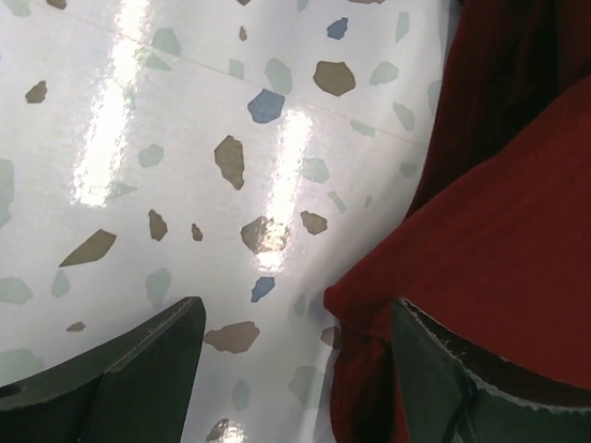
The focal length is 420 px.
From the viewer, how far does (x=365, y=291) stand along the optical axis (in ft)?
0.52

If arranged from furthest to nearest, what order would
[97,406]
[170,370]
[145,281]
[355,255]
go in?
[355,255] > [145,281] > [170,370] > [97,406]

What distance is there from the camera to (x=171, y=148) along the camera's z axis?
150 millimetres

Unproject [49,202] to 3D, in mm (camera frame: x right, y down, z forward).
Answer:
(-78, -6, 137)

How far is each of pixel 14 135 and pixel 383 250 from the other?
5.02 inches

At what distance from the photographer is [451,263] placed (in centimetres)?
16.8

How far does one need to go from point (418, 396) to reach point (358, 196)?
3.58 inches

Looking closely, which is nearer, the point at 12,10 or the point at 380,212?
the point at 12,10

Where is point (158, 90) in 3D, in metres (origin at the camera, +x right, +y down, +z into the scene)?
(-0.047, -0.045, 0.149)

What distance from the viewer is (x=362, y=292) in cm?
15.9

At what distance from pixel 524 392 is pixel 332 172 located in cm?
11.9

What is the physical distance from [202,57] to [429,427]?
140mm

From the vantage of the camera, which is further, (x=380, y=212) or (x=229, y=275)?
(x=380, y=212)

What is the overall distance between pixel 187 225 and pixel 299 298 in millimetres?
52

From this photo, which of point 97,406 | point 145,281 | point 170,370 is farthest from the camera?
point 145,281

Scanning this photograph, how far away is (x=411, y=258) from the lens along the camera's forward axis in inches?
6.12

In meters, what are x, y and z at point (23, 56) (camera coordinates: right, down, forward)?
(-0.084, -0.051, 0.135)

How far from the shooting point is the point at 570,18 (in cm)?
16.0

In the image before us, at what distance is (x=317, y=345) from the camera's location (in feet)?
0.56

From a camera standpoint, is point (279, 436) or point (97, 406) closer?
point (97, 406)

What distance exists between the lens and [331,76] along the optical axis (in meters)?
0.17

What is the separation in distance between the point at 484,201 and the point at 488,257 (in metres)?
0.04

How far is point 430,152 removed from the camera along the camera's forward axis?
0.19 metres
